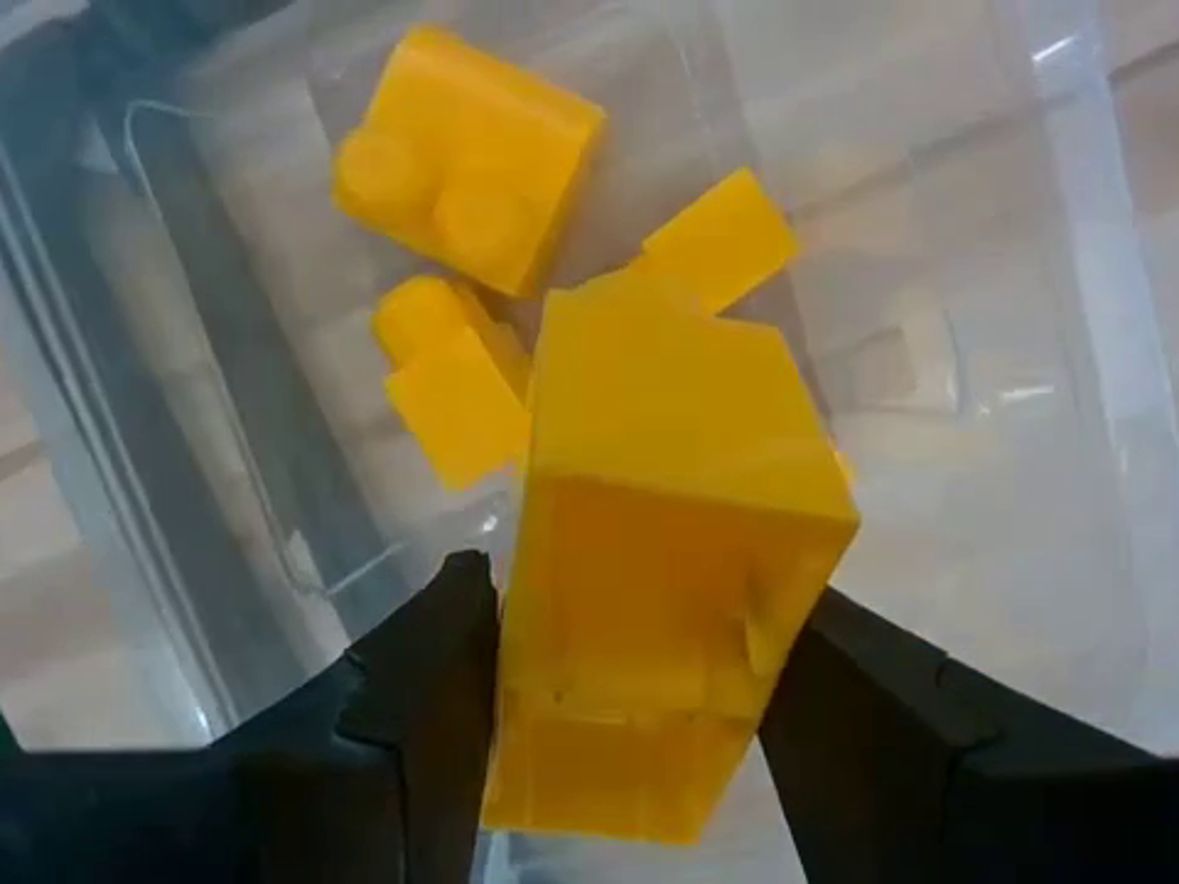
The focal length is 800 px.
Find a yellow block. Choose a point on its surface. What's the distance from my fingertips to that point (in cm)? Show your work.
Where the fingertips would meet: at (623, 588), depth ≈ 11.0 cm
Yellow block: at (725, 246), depth ≈ 23.9 cm
Forward = object depth - fingertip depth = 23.9 - 11.0 = 12.9 cm
Right of the fingertips ≈ 4.3 cm
Down from the fingertips ≈ -8.0 cm
Total distance = √(forward² + right² + down²) = √(12.9² + 4.3² + (-8.0)²) = 15.8 cm
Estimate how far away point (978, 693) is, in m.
0.067
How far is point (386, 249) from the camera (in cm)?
28.4
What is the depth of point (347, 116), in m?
0.277
